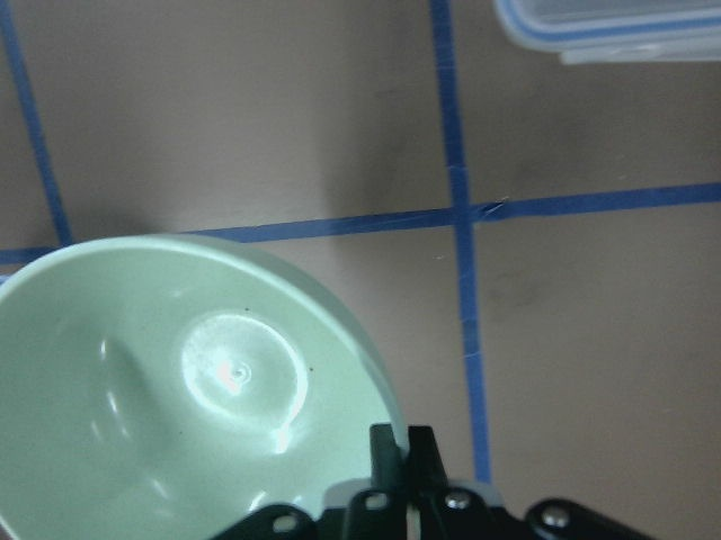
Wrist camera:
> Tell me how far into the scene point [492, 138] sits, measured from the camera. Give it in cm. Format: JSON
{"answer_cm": 27.1}
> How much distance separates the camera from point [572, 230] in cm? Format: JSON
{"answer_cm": 27.8}
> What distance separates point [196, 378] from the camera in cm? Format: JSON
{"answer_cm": 21.5}
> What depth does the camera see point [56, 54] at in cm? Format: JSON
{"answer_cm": 29.4}
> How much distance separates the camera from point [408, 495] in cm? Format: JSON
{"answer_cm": 12.4}
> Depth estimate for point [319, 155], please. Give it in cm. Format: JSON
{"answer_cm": 28.8}
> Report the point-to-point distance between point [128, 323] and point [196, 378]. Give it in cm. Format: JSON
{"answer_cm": 3.6}
